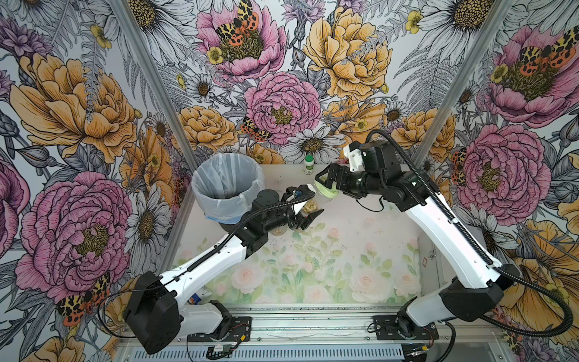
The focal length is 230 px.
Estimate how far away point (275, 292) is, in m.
0.835
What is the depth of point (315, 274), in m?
0.874
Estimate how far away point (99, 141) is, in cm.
65.4
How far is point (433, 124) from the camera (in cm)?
106.4
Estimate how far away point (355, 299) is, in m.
0.814
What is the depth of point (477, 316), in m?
0.422
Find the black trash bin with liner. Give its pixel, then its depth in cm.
(221, 180), 93.3 cm
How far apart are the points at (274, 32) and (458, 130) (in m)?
0.818
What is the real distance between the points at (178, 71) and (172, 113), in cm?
18.7
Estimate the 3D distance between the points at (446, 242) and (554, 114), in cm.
51.7
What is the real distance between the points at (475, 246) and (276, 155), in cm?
96.0
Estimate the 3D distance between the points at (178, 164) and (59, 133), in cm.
56.6
